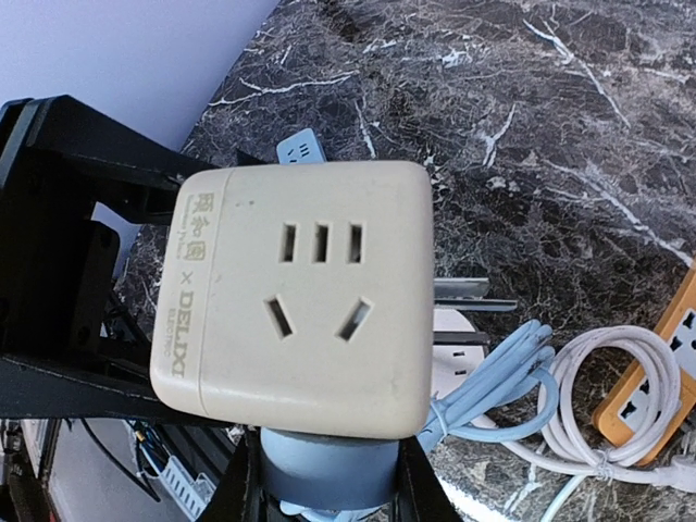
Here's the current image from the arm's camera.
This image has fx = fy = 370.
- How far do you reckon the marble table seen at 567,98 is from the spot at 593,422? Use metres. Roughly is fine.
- Roughly 0.26 m in a straight line.
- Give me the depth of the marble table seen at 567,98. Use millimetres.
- Somewhere near 265 mm.
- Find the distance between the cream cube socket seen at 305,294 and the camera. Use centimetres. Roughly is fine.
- 7 cm, roughly.
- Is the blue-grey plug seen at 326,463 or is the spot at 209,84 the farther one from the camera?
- It's the spot at 209,84.
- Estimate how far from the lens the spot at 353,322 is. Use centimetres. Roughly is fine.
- It's roughly 6 cm from the lens.
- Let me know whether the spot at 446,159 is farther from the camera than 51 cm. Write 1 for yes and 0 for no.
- 0
